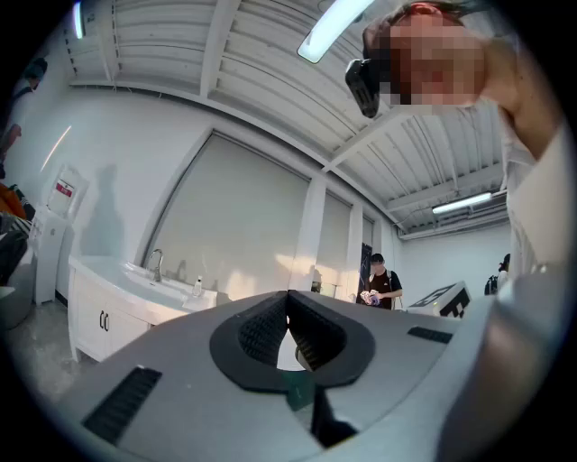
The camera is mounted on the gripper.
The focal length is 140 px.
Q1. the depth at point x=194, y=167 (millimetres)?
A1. Roughly 1231 mm.

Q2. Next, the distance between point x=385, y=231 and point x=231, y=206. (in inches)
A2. Estimated: 119 in.

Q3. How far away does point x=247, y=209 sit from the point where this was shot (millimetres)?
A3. Its depth is about 1445 mm.

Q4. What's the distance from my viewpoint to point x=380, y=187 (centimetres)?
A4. Somewhere near 215 cm.

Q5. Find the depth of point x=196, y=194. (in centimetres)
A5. Approximately 121 cm.

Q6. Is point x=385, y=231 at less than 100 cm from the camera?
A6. No

